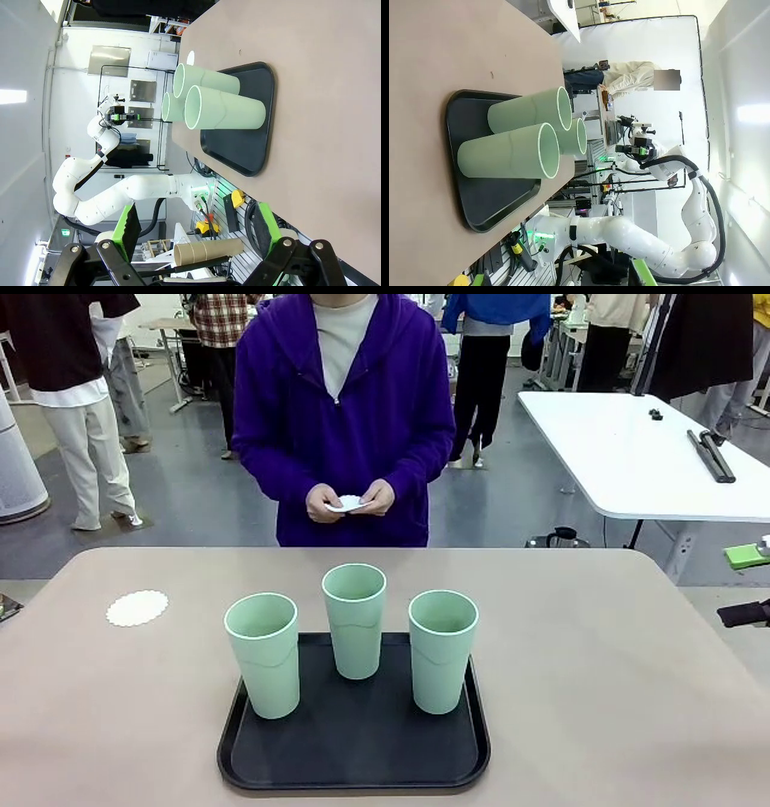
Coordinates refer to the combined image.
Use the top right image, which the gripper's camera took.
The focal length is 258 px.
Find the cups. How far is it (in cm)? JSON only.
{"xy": [509, 153], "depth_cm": 36.9}
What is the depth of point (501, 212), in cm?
52.4
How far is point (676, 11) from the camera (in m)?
3.262
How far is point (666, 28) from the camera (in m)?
2.921
